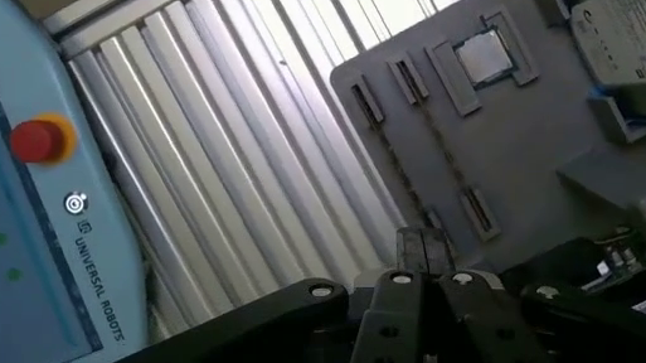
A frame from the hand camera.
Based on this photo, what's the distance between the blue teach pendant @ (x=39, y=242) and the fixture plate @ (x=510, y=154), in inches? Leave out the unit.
13.7
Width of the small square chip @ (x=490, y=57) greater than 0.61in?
yep
